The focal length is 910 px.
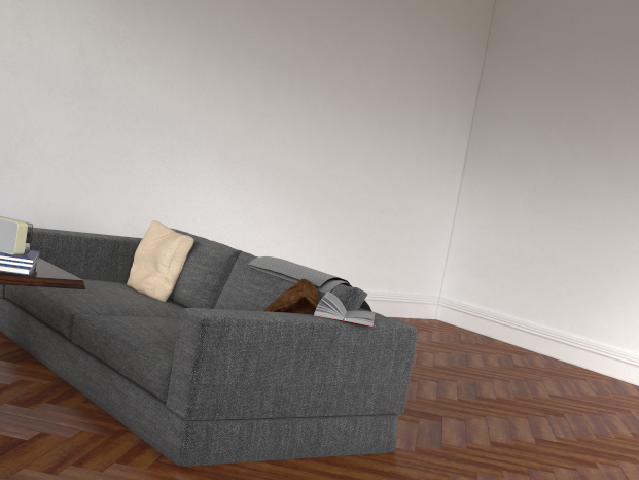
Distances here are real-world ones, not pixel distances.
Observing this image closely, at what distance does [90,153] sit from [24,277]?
3.86 meters

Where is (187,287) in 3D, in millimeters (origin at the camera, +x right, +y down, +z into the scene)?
(-798, 290, 5494)

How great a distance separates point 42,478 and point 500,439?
2715 mm

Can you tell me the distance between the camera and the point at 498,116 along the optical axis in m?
9.17

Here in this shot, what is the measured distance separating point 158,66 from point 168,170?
830 mm

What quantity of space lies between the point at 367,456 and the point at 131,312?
5.23ft

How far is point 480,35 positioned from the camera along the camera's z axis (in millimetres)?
9307

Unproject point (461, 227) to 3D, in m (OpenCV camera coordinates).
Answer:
(1.46, -0.13, 9.43)

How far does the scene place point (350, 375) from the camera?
4.27 metres

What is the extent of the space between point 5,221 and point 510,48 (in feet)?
22.0

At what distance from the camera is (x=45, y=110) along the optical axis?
6.79 m

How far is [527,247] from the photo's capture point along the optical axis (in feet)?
28.6

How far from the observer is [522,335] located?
864 centimetres

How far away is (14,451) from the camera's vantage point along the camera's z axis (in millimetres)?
3621

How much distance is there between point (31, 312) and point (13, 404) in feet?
3.69

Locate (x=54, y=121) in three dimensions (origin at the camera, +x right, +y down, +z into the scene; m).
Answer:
(-1.99, -0.89, 6.84)

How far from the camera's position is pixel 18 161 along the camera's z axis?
22.0 ft

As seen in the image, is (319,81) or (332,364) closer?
(332,364)

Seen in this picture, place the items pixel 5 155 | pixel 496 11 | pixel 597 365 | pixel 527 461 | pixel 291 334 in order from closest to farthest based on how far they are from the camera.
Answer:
pixel 291 334, pixel 527 461, pixel 5 155, pixel 597 365, pixel 496 11

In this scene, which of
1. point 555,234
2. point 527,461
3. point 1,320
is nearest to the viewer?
point 527,461

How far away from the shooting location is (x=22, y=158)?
6.74 m

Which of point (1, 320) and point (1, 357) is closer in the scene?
point (1, 357)

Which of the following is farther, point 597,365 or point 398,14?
point 398,14
